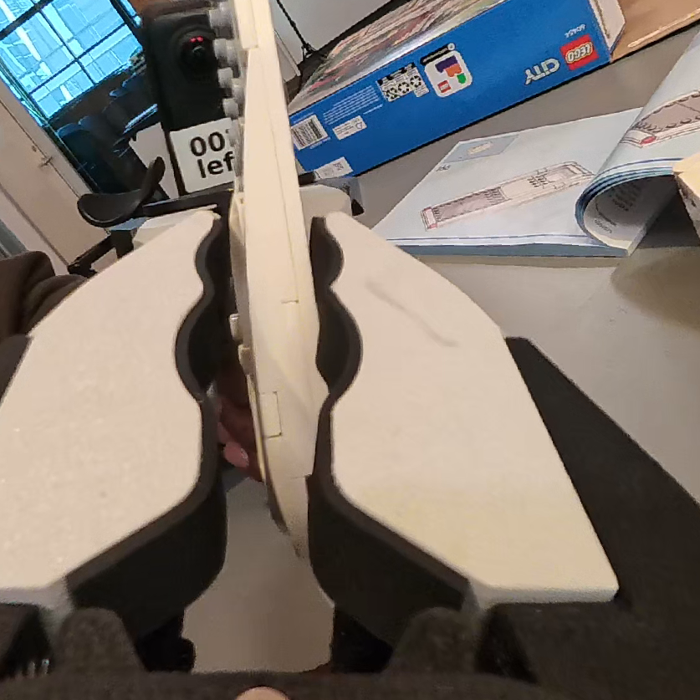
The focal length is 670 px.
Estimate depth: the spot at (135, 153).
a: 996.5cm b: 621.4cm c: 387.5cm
c

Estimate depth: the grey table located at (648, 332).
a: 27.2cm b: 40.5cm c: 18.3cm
a

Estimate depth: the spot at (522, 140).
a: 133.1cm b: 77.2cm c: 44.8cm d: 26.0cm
c

